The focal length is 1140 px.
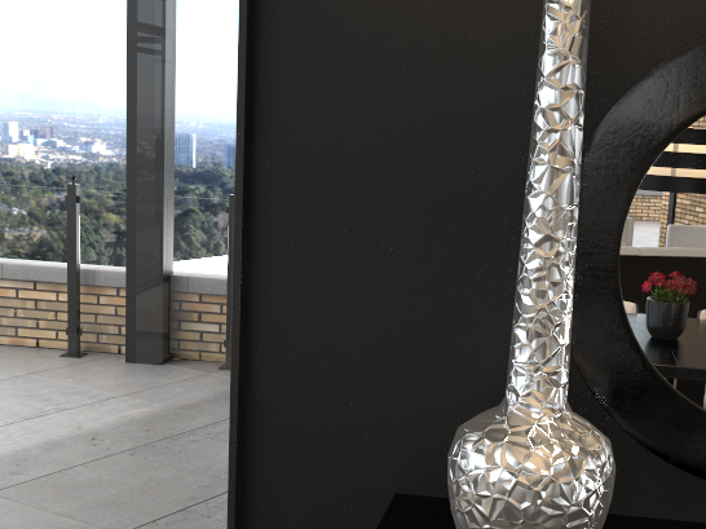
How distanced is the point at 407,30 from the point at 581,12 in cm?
56

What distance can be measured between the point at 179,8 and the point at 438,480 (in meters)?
1.26

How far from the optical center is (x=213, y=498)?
284 centimetres

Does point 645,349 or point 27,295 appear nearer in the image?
point 645,349

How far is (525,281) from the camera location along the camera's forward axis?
7.27 feet

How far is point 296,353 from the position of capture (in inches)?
109

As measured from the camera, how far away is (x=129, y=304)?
2.82 m

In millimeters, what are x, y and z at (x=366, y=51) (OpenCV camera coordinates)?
(33, -482, 2634)

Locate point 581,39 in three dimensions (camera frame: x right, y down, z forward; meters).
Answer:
(0.43, -0.42, 2.15)

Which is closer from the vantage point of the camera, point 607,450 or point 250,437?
point 607,450

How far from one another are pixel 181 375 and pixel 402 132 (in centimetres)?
80

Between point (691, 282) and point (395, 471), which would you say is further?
point (395, 471)

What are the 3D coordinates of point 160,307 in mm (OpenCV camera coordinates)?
(-461, 105, 2804)

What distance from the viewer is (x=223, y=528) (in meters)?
2.85

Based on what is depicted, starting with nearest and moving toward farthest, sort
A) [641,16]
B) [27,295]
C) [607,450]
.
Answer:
[607,450]
[641,16]
[27,295]

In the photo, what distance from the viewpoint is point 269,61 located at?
2683mm

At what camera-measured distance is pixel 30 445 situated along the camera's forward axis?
9.57 feet

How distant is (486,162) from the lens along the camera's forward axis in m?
2.61

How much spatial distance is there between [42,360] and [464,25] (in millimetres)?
1310

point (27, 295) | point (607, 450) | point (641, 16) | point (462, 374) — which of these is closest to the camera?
point (607, 450)

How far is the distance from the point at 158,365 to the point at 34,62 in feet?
2.51

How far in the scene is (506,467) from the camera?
7.06 ft

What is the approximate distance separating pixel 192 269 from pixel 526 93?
893mm
